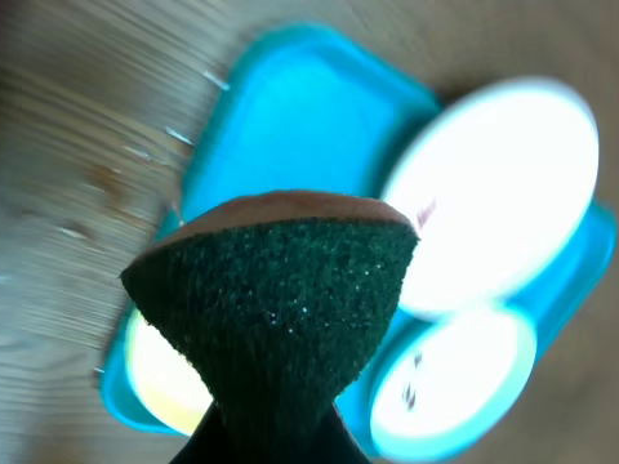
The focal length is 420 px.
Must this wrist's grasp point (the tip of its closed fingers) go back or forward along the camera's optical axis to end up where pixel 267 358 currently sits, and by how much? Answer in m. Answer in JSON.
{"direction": "back", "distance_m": 0.025}

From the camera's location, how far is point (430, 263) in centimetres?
35.2

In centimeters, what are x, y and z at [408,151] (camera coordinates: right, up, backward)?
(6.3, 5.2, -28.0)

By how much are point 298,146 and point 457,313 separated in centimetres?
21.0

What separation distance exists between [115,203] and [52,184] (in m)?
0.035

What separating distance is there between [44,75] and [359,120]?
185 millimetres

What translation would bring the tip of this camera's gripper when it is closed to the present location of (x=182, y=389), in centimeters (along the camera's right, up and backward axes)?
(-8.7, -8.6, -21.5)

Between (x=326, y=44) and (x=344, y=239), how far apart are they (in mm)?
202

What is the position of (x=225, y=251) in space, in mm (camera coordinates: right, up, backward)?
(-14, -3, -67)

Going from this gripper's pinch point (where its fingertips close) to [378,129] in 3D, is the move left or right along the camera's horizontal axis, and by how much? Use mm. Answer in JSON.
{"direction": "right", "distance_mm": 56}

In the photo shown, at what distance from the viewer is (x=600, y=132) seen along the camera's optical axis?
0.379 meters

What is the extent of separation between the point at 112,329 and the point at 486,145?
0.292 metres

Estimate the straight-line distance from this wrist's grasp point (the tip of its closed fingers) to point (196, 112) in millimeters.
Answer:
187

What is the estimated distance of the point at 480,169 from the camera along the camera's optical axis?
0.319m

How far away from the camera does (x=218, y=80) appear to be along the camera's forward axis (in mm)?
238

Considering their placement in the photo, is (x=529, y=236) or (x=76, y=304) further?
(x=529, y=236)

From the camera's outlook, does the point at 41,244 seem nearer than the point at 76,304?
Yes

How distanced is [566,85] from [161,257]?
0.373 m

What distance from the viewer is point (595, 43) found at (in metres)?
0.335

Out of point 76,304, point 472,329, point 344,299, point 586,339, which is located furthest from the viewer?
point 586,339

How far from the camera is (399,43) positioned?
10.72 inches

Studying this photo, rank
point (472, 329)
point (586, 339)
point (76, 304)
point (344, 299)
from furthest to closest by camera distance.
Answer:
1. point (586, 339)
2. point (472, 329)
3. point (76, 304)
4. point (344, 299)

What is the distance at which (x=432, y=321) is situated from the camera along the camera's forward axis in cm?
37.8

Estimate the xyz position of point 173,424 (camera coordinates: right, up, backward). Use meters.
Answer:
(-0.101, -0.143, -0.300)

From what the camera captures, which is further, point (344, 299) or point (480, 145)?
point (480, 145)

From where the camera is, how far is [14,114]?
20.4cm

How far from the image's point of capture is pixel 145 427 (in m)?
0.298
